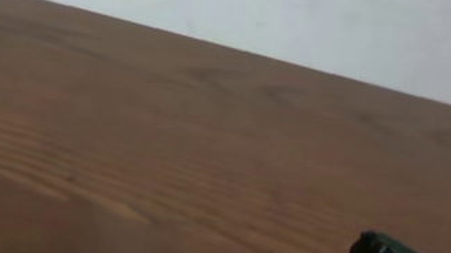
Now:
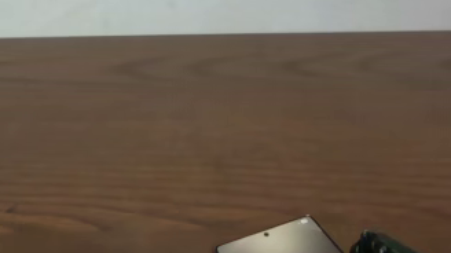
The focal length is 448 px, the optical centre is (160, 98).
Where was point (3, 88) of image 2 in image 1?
[82, 60]
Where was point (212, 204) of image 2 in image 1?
[265, 232]
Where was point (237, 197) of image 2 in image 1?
[290, 233]
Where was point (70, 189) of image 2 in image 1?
[130, 175]
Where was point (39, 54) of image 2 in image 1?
[120, 37]
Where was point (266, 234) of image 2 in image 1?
out of view
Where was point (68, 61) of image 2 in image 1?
[147, 51]
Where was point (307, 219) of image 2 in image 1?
out of view
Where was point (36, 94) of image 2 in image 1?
[112, 74]
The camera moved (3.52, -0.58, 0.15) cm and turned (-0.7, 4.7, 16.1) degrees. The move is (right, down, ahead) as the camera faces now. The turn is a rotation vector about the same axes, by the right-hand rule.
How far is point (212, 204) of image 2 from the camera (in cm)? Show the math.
In image 1: (265, 232)
Lens distortion: small
Without the rotation = (265, 232) rotated by (0.7, -4.7, -16.1) degrees = (258, 195)
Disparity in x = 258 - 212 = 46 px
Pixels from centre = 258 - 160 = 98 px
Depth = (focal length * move right - pixels from centre * move ahead) / disparity = (448 * 3.52 - 98 * 0.15) / 46 = (1576.96 - 14.7) / 46 = 1562.26 / 46 = 34.0 cm
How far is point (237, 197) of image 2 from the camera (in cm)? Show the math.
In image 1: (290, 233)
Lens distortion: small
Without the rotation = (290, 233) rotated by (0.7, -4.7, -16.1) degrees = (282, 189)
Disparity in x = 282 - 237 = 45 px
Pixels from centre = 282 - 160 = 122 px
Depth = (focal length * move right - pixels from centre * move ahead) / disparity = (448 * 3.52 - 122 * 0.15) / 45 = (1576.96 - 18.3) / 45 = 1558.66 / 45 = 34.6 cm
